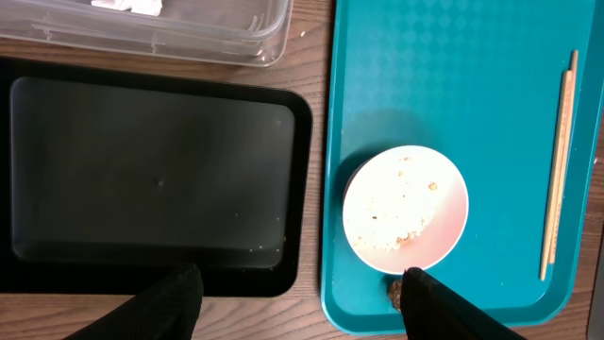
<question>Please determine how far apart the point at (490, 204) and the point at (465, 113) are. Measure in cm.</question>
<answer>About 10.7 cm apart.</answer>
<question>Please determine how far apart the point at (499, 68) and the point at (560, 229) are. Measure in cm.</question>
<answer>About 20.3 cm apart.</answer>
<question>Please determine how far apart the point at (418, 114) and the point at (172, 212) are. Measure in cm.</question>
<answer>About 26.5 cm apart.</answer>
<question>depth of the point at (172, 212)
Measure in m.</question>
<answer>The camera is 0.294 m from the point at (172, 212).</answer>
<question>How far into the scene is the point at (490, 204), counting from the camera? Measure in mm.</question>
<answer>Maybe 342 mm.</answer>
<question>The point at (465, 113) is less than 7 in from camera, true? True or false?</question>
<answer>False.</answer>
